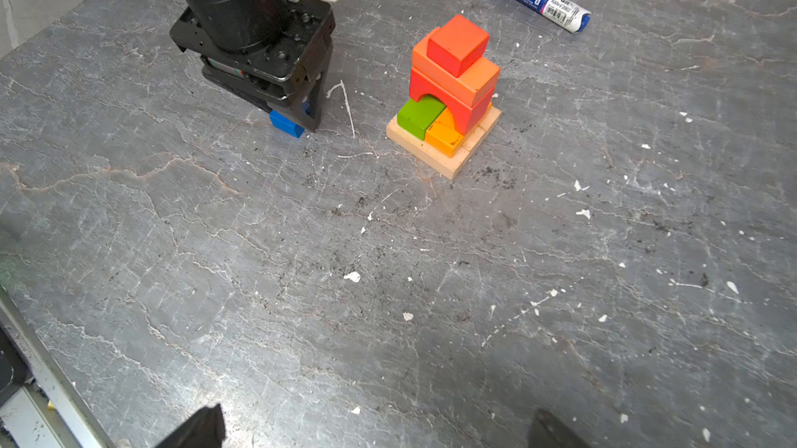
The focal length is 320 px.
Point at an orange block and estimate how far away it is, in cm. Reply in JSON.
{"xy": [457, 45], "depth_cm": 22.3}
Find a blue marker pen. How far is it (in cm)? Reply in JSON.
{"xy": [569, 15], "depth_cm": 32.7}
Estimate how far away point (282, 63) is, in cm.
21.2
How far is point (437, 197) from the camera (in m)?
0.281
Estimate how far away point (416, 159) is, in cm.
29.6
